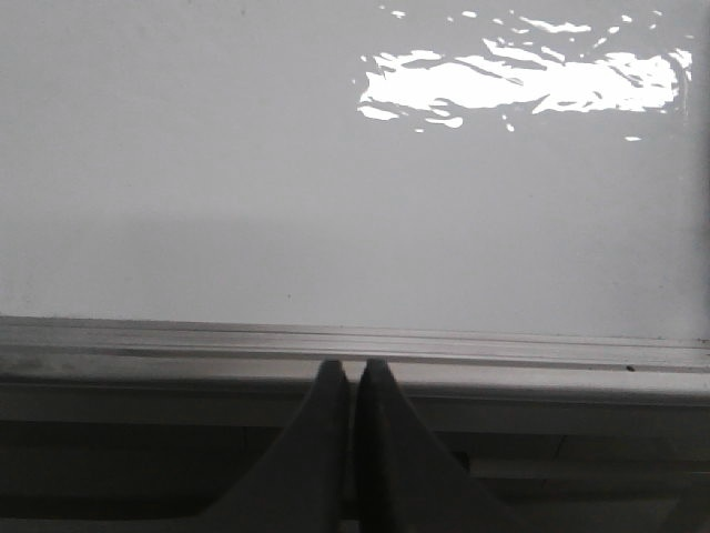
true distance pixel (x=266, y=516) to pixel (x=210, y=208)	133 mm
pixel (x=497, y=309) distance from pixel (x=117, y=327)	123 mm
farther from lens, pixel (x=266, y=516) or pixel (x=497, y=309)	Pixel (x=497, y=309)
